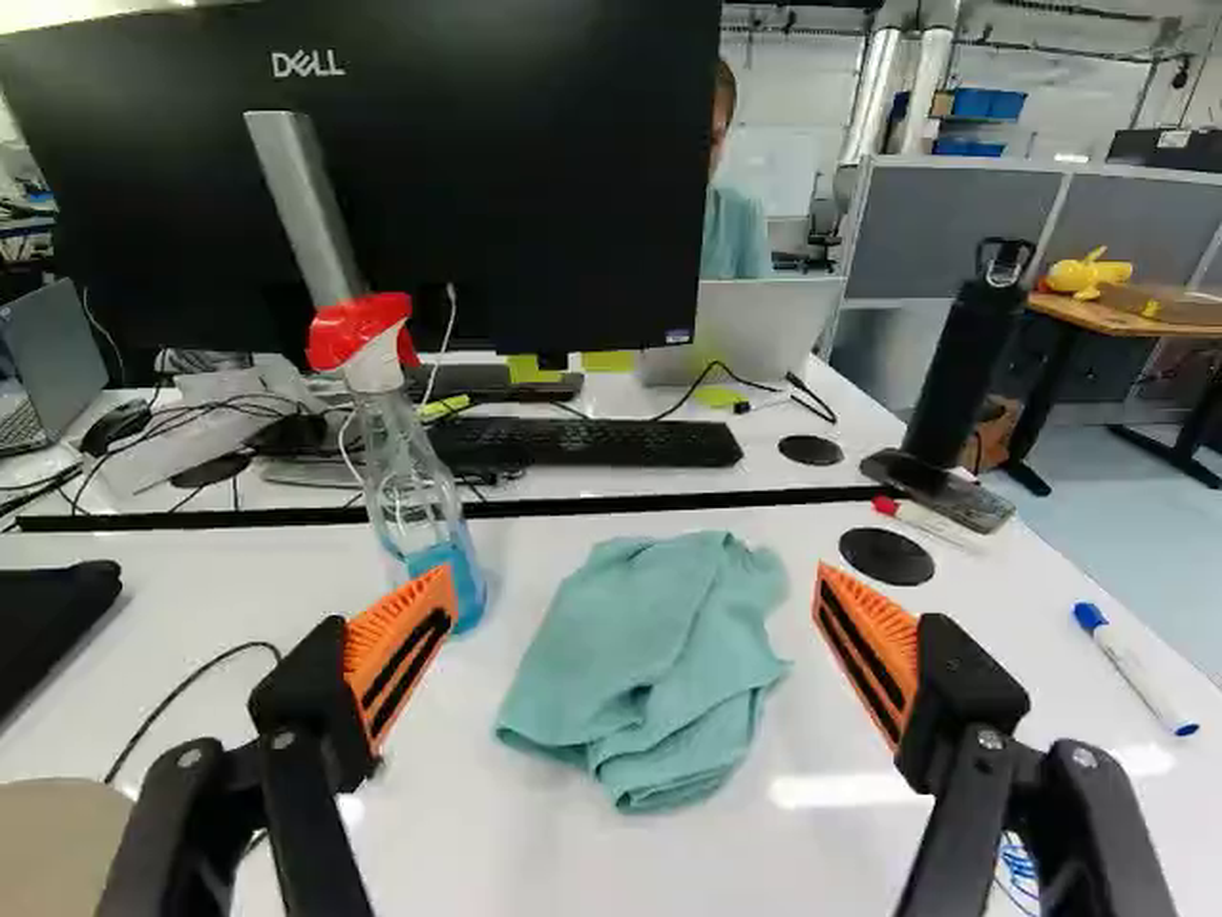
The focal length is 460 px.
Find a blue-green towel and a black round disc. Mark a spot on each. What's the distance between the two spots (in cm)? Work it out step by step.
Blue-green towel: pixel (646, 669), depth ≈ 32.4 cm
Black round disc: pixel (884, 554), depth ≈ 47.5 cm
Gap in the image plane ≈ 26.2 cm
Depth gap = 47.5 - 32.4 = 15.1 cm
Total distance = √(gap in the image plane² + depth gap²) = √(26.2² + 15.1²) = 30.2 cm
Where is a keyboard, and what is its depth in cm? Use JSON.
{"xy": [464, 440], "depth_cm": 61.6}
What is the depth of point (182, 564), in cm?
45.2
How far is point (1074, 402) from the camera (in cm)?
226.2
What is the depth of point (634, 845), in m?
0.263
